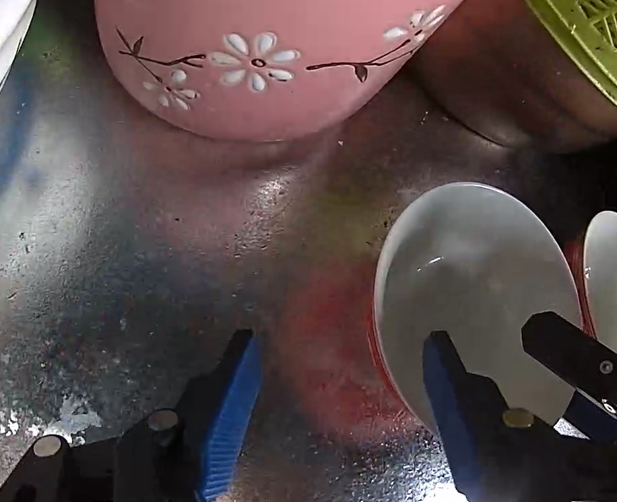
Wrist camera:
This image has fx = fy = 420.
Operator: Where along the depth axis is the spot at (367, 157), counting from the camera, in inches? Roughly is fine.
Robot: 8
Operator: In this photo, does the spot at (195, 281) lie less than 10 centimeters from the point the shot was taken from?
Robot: No
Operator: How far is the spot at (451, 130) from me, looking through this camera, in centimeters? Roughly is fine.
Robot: 24
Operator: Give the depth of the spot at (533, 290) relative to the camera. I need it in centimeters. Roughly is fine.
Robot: 17
